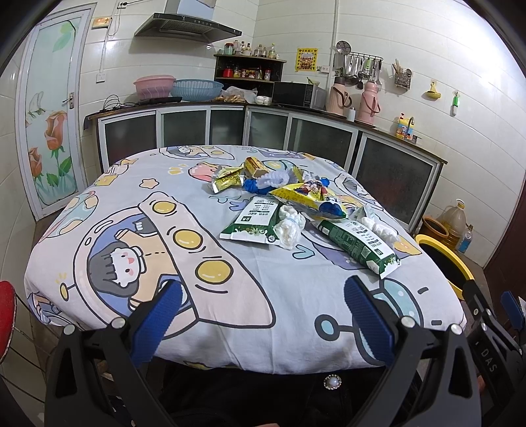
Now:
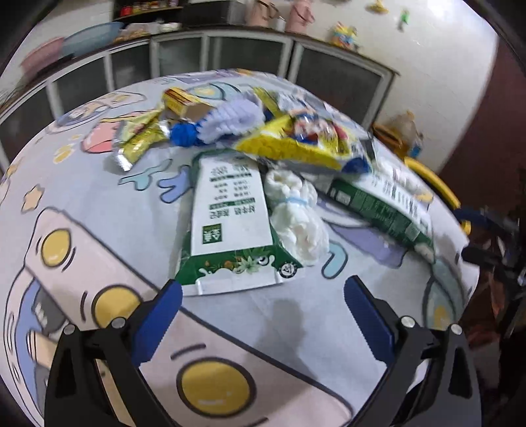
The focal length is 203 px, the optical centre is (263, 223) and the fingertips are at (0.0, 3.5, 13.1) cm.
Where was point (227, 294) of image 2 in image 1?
[242, 243]
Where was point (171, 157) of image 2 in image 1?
[241, 195]
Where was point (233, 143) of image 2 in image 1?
[270, 190]
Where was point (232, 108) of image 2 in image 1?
[274, 173]
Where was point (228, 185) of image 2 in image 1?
[261, 206]
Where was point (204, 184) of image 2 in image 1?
[251, 204]
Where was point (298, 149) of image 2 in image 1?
[295, 195]
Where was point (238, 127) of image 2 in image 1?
[274, 183]
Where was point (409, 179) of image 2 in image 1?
[385, 230]
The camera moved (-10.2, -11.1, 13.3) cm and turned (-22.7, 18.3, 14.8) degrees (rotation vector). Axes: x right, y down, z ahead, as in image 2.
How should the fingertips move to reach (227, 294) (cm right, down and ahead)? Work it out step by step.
In image 1: (242, 243)
Lens distortion: small
Corrected for the turn = (242, 243) rotated by (22.7, -18.3, -14.8) degrees = (165, 174)
Parallax in y = 174 - 294 = -120 px
Pixels from centre = 174 - 223 = -49 px
Depth = (focal length * move down - pixels from centre * move ahead) / parallax = (203 * (-11.1) - (-49) * 13.3) / (-120) = (-2253.3 - (-651.7)) / (-120) = -1601.6 / (-120) = 13.3 cm
Right of the camera ~ -2.5 cm
Down from the camera ~ 4.9 cm
Offset = (right, down, depth) - fingertips = (-2.5, 4.9, 13.3) - (0.0, 3.5, 13.1) = (-2.5, 1.4, 0.2) cm
If I closed now, would that point be between the fingertips? maybe
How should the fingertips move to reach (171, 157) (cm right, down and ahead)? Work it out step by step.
In image 1: (241, 195)
Lens distortion: too large to triangulate
Estimated depth ~ 21.3 cm
Right of the camera ~ -10.9 cm
Down from the camera ~ -7.8 cm
Offset = (right, down, depth) - fingertips = (-10.9, -7.8, 21.3) - (0.0, 3.5, 13.1) = (-10.9, -11.3, 8.2) cm
If I closed now, would that point be between the fingertips? no
